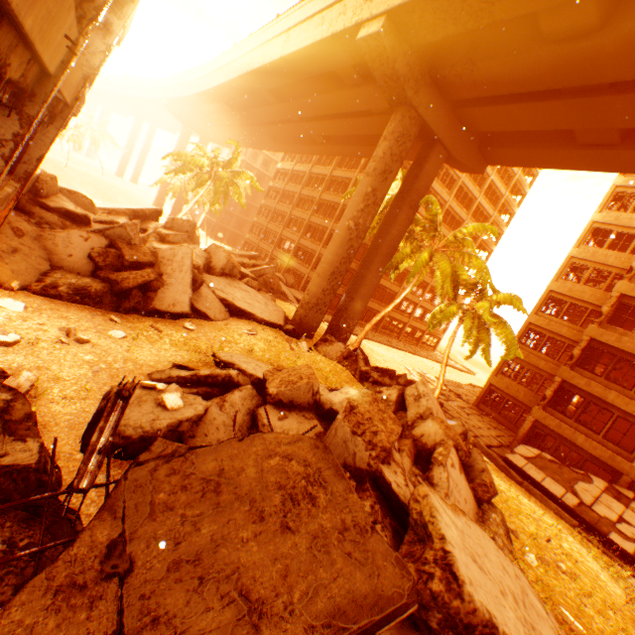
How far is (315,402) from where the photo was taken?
7758mm

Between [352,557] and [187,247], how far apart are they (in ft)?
43.4

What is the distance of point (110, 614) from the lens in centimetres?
259

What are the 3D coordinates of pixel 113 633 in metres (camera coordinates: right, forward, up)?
(-1.61, 2.50, -2.49)

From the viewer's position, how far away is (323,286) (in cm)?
1803

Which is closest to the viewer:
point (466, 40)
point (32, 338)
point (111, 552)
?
point (111, 552)

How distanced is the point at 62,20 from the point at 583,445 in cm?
2567

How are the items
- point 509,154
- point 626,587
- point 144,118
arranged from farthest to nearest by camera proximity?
point 144,118 > point 509,154 > point 626,587

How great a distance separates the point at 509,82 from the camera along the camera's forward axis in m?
13.8

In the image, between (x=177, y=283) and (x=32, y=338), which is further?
(x=177, y=283)

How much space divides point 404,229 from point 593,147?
939cm

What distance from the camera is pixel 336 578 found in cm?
301

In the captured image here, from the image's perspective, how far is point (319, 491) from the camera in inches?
153

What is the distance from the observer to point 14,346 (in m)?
6.65

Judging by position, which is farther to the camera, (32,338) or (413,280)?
(413,280)

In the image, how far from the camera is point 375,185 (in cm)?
1705

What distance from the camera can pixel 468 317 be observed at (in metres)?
16.9

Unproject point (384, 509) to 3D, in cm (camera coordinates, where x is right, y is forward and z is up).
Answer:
(113, 536, -324)

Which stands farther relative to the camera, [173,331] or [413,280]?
[413,280]

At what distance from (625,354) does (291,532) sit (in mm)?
23185

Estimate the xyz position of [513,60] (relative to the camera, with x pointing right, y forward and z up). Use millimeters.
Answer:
(7778, 12602, 10219)

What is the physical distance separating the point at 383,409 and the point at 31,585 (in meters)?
5.65

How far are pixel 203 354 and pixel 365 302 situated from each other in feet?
40.0
